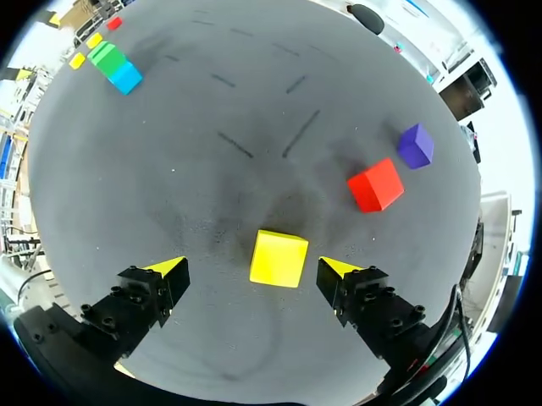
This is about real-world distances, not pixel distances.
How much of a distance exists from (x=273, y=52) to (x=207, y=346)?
0.309 metres

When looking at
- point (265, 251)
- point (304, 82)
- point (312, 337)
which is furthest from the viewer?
point (304, 82)

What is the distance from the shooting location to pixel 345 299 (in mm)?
68

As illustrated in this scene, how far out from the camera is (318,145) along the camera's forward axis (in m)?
0.138

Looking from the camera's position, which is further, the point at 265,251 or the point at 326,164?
the point at 326,164

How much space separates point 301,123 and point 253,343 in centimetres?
20.0

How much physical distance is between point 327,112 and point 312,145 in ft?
0.125

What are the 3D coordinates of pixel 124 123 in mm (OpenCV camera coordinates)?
(-144, -78, 139)

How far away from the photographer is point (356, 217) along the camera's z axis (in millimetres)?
133

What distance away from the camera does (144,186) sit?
13.3 cm

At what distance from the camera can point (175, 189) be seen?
133 millimetres

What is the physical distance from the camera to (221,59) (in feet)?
0.481

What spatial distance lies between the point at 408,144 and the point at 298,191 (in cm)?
12.2

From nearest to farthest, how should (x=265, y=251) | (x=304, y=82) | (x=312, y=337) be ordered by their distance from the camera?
(x=265, y=251) < (x=312, y=337) < (x=304, y=82)

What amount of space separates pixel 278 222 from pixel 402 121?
18.6 centimetres

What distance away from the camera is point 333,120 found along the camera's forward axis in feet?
0.461

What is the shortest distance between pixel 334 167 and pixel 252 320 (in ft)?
0.474

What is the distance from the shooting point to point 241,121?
13.9cm

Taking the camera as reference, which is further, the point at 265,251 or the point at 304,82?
the point at 304,82

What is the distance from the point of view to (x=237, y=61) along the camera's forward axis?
0.146m

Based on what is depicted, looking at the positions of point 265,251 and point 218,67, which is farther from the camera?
point 218,67

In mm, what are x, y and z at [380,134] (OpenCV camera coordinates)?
(121, -63, 141)

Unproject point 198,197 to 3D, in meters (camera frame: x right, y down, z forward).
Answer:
(-0.046, 0.001, 0.132)
